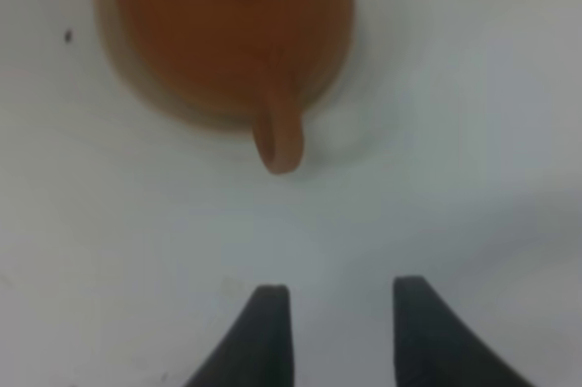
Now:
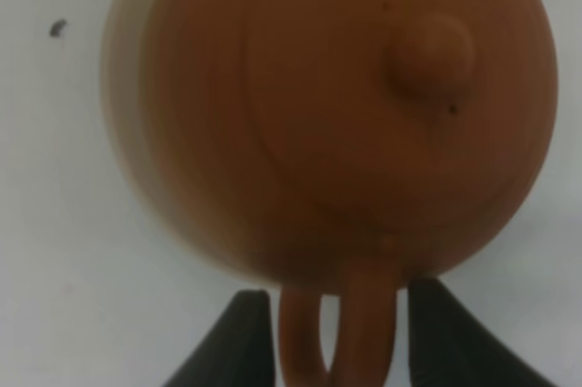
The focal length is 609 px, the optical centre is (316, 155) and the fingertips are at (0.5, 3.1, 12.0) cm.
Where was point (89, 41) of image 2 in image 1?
[88, 36]
